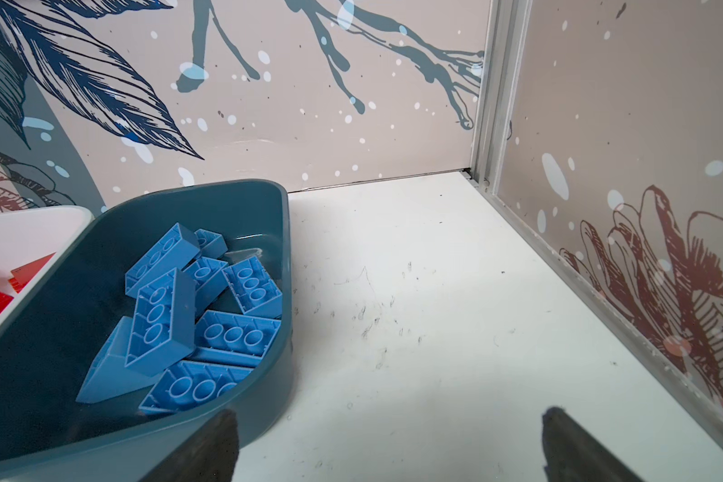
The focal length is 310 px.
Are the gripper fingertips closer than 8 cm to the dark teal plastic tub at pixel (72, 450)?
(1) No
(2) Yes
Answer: (1)
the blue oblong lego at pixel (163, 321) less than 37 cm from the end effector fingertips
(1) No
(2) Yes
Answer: (2)
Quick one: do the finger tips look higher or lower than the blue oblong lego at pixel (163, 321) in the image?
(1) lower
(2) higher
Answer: (1)
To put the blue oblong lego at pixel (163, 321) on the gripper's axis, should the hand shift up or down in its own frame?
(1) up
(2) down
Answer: (2)
